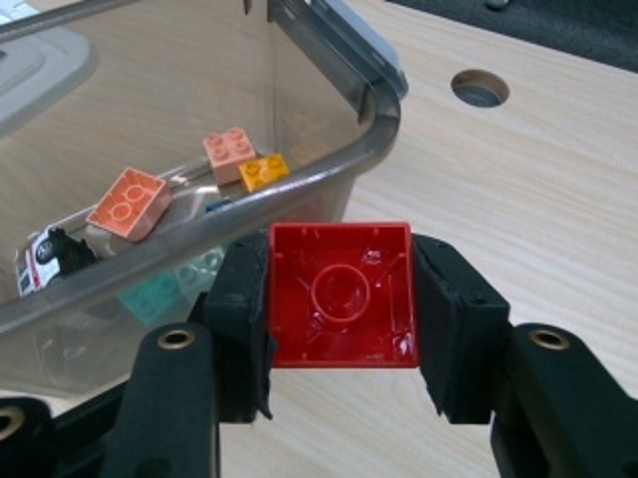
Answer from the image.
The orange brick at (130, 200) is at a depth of 287 millimeters.
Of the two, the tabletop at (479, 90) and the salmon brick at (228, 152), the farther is the tabletop.
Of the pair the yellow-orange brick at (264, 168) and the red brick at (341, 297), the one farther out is the yellow-orange brick.
